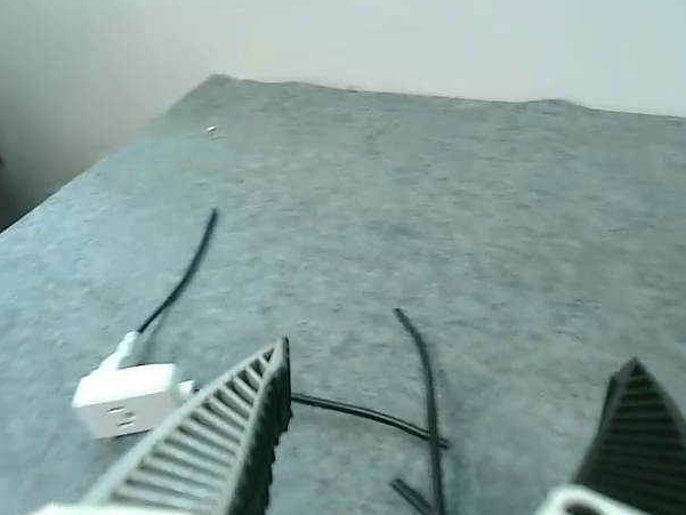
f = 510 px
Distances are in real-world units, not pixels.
What distance is there between the spot at pixel 290,138 and the spot at pixel 518,50? A rough figure will do. -> 21 centimetres
Along the viewing direction, how far away is the spot at pixel 380,141? A rough figure will do. -> 44 centimetres
In terms of distance to the camera, which is greater: the spot at pixel 572,250 or the spot at pixel 279,375? -> the spot at pixel 572,250
Need depth of the spot at pixel 648,23 from the camera. A rough figure will do. -> 38 centimetres
From where this photo was taken, how far away is the spot at pixel 290,138? A rough figure will do. -> 46 centimetres
Compute the depth of the spot at pixel 518,50 in camera coordinates. A rough figure will do. -> 43 centimetres
